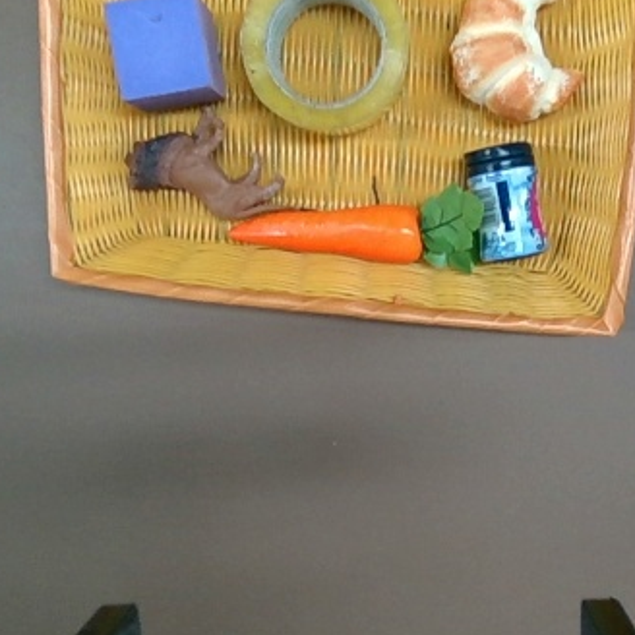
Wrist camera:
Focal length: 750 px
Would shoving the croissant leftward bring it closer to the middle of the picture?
yes
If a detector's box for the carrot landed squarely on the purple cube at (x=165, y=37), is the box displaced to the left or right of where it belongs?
left
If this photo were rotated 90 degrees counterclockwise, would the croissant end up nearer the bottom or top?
top
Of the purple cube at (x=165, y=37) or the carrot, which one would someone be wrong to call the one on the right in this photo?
the purple cube
